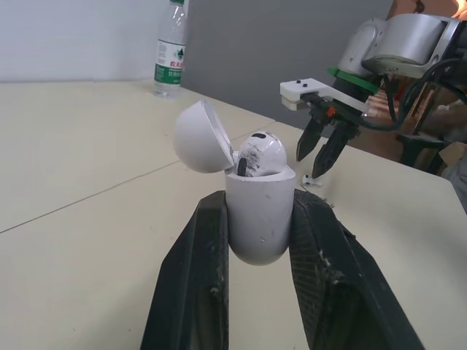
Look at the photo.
**What does the lid @ [201, 142] measure across? In centimeters, please.**
Approximately 1.6 centimetres

**Checking: how far is the lid @ [201, 142] from my camera right now? In centimeters, please.**
Approximately 8.0 centimetres

